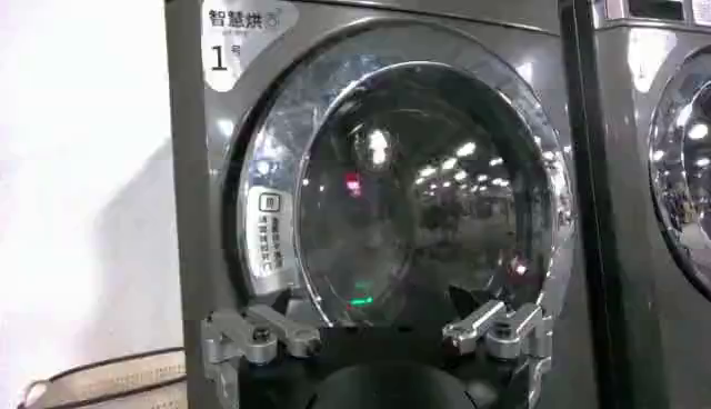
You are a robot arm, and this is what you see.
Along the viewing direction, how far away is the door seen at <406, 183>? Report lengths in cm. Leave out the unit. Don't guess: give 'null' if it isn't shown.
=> 58.9
